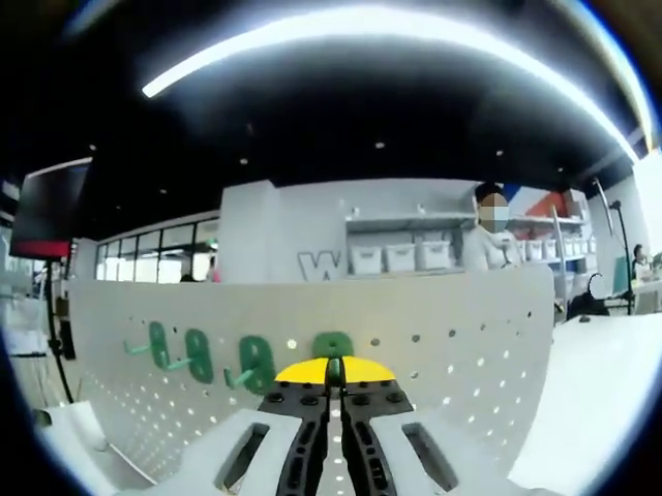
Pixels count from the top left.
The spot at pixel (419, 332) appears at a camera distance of 12 cm.
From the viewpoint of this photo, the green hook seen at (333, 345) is 13 cm away.
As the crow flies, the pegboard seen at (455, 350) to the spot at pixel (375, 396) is 8 cm.
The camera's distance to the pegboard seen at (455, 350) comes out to 12 cm.
